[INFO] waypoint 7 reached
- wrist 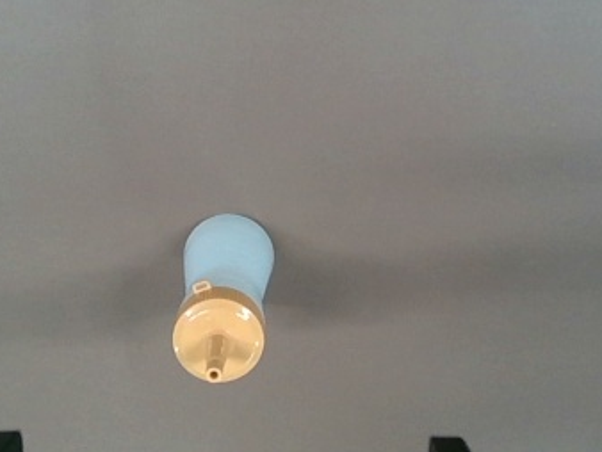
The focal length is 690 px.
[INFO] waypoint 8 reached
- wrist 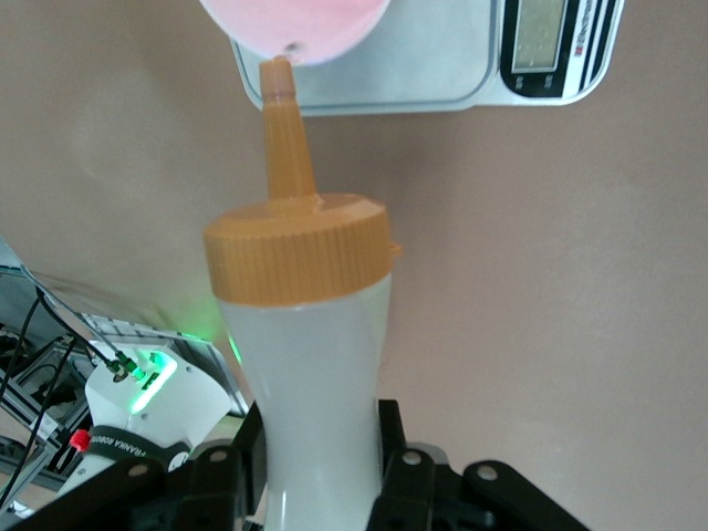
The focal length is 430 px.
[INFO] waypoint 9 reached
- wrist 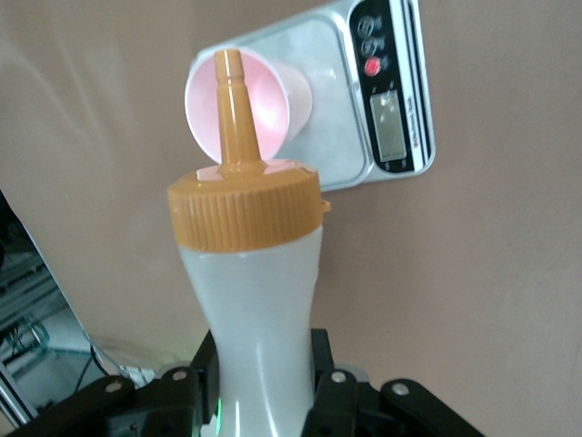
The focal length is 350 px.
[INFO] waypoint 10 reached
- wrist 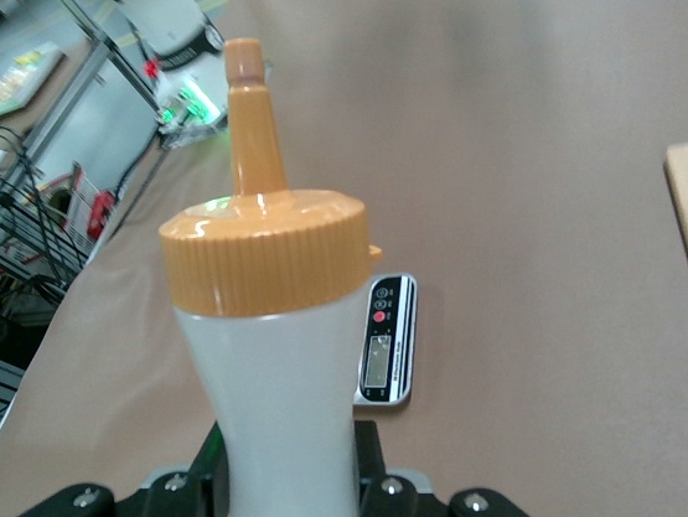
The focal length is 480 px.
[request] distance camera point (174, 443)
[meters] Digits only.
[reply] 0.542
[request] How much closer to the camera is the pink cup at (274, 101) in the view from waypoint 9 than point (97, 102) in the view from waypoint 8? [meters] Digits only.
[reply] 0.126
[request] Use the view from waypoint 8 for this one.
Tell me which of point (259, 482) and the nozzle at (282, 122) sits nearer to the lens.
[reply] nozzle at (282, 122)
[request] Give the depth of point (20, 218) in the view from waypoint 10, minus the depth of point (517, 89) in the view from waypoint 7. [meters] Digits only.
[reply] 0.821
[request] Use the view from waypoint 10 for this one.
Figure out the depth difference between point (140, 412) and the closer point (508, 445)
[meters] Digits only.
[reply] 0.186
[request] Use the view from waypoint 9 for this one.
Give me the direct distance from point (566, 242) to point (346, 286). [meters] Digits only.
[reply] 0.210
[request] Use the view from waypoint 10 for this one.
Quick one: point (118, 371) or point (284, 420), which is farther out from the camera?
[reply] point (118, 371)
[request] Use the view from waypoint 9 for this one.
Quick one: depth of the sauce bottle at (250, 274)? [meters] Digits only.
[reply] 0.098
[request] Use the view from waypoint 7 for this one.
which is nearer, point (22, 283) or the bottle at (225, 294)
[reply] bottle at (225, 294)
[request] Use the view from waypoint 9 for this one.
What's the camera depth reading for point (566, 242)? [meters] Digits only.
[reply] 0.303
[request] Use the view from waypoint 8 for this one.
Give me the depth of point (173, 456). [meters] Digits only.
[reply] 0.530
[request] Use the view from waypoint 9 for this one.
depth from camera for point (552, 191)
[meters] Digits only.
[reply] 0.291
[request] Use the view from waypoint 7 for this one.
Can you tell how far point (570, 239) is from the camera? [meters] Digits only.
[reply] 0.562
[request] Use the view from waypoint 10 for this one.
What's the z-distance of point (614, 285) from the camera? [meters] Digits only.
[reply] 0.445
